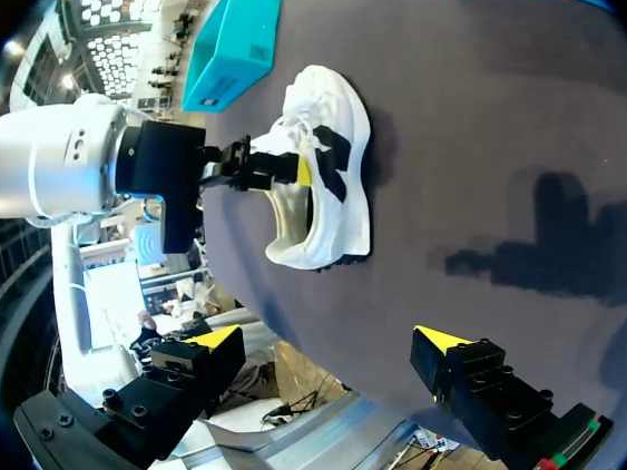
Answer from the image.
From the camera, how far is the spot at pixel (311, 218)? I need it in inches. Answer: 12.5 inches
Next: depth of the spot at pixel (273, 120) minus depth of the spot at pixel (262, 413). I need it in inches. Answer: -73.7 inches
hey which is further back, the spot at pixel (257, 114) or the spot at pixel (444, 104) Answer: the spot at pixel (257, 114)
